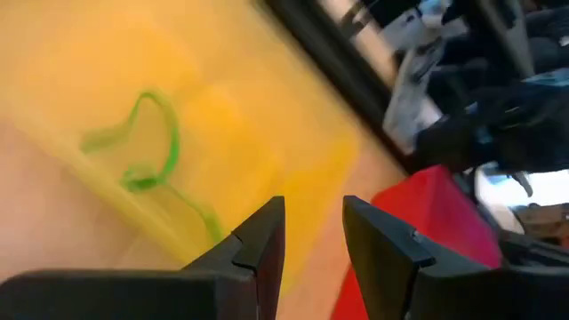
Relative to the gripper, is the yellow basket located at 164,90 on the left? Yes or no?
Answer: yes
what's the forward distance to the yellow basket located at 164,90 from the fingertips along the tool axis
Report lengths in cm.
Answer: 10.5 centimeters or so.
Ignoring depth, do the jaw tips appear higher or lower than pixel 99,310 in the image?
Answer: The jaw tips are higher in the image.
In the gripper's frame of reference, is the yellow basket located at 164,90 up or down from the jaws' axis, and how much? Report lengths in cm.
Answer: Move the gripper 3.5 centimeters up.
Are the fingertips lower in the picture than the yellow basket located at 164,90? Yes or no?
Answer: Yes.
